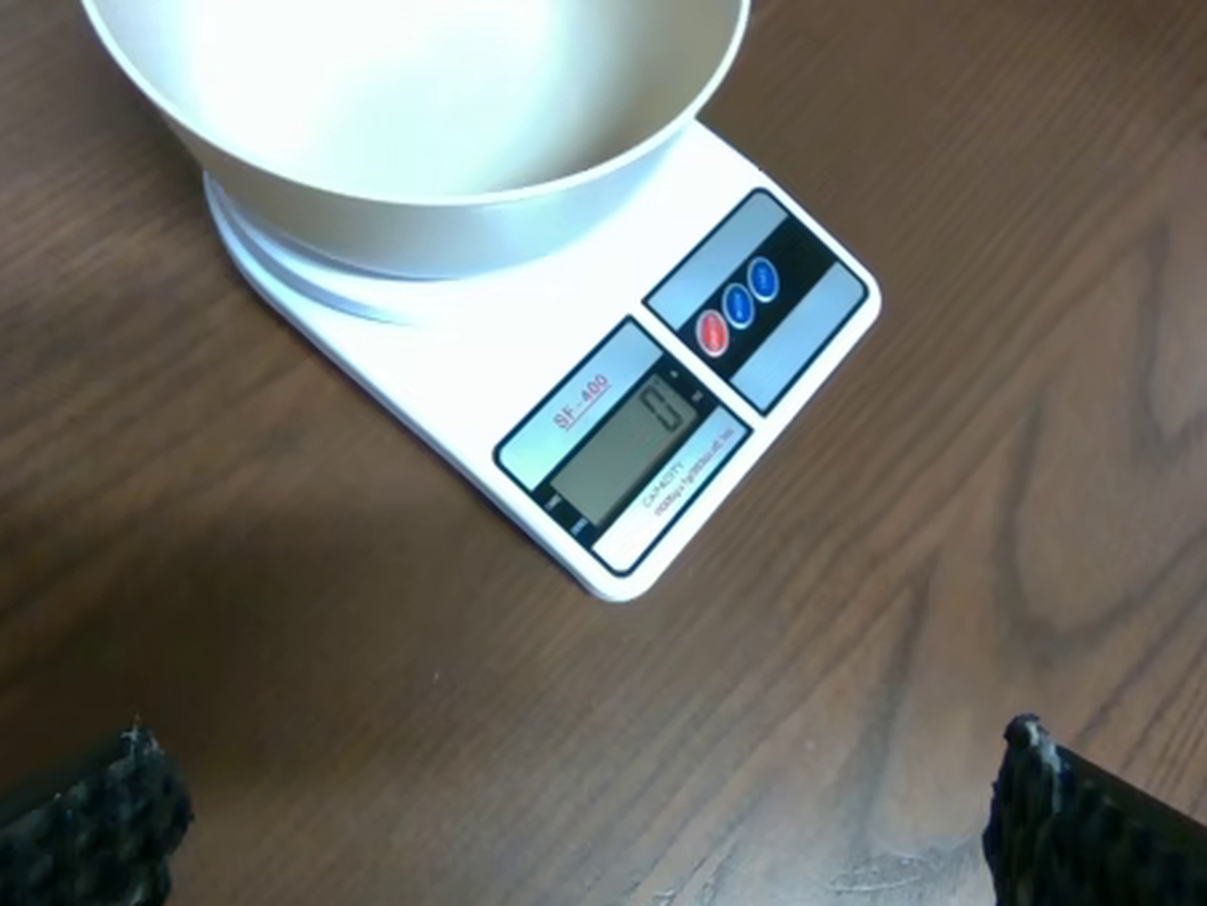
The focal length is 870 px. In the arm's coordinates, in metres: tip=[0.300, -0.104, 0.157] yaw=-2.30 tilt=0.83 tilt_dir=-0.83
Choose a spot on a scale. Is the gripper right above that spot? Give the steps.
Scale: at (602, 372)
Where the gripper would land: (521, 806)
Offset right in the picture ≈ 0.019 m
Offset up in the picture ≈ 0.128 m
Picture right, in the arm's axes = (cos(yaw), sin(yaw)) = (cos(-2.30), sin(-2.30)) = (-0.666, -0.746)
Picture up, in the arm's axes = (-sin(yaw), cos(yaw)) = (0.746, -0.666)
Move = offset right × picture right + offset up × picture up = 0.019 × (-0.666, -0.746) + 0.128 × (0.746, -0.666) = (0.083, -0.099) m
New position = tip + move = (0.300, -0.104) + (0.083, -0.099) = (0.383, -0.203) m
Length of the move = √(0.083² + (-0.099)²) = 0.129 m
Lined up (within 0.02 m)? 0.129 ≥ 0.02, so no
